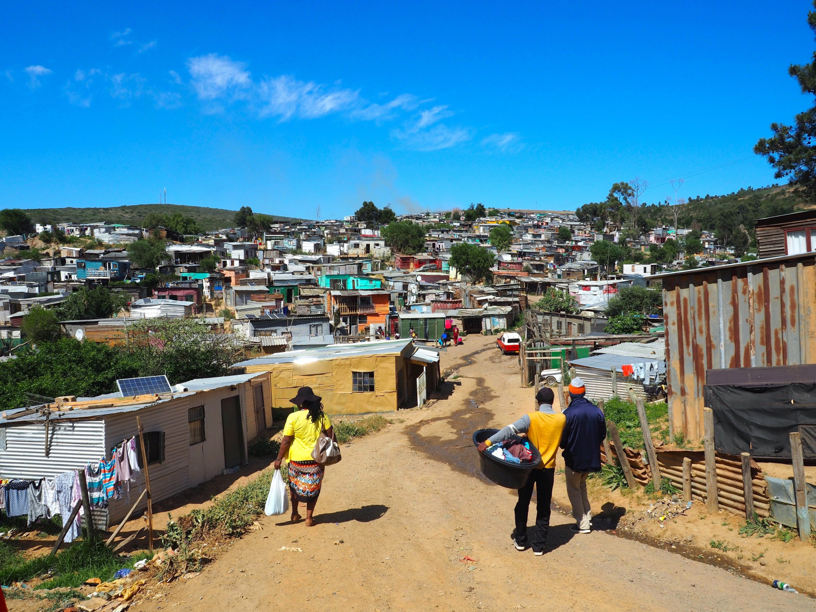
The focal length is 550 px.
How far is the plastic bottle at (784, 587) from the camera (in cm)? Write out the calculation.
Edges: (772, 583), (797, 591)
Real size: about 25.1 cm
Size in the image = sqrt((797 - 772)^2 + (591 - 583)^2) = 26 px
Depth = focal length * real size / size in the image = 550 * 25.1 / 26 = 531.0 cm
